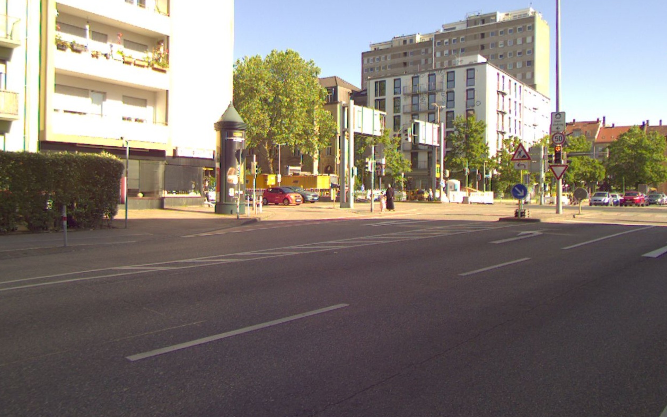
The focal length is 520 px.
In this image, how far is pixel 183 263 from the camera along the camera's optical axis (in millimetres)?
8549

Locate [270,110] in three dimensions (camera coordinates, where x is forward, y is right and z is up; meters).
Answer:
(71.99, -8.97, 13.21)

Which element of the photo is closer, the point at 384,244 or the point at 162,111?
the point at 384,244

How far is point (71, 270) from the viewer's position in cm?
772

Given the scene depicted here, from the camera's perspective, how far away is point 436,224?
17.7 meters

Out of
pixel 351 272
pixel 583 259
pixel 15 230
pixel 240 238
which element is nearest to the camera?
pixel 351 272

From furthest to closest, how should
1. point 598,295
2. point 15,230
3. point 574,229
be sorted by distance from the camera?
point 574,229 → point 15,230 → point 598,295

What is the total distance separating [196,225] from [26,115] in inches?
397

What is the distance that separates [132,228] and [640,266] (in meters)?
13.5

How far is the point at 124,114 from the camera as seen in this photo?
965 inches

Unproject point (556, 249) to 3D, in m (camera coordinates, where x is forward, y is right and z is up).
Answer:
(11.55, 4.57, -0.81)

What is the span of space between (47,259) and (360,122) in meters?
30.6

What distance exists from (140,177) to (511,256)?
22.3m

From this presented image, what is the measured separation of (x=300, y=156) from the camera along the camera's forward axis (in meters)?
74.8

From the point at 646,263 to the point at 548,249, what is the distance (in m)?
1.91

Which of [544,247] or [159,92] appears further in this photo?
[159,92]

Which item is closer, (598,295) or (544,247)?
(598,295)

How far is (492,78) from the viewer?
77962 millimetres

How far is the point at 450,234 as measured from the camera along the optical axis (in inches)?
572

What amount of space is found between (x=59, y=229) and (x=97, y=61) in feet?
36.0

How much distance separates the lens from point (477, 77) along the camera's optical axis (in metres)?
74.9

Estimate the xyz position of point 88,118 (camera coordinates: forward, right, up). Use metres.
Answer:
(22.78, -11.32, 3.98)

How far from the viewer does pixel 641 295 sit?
745cm
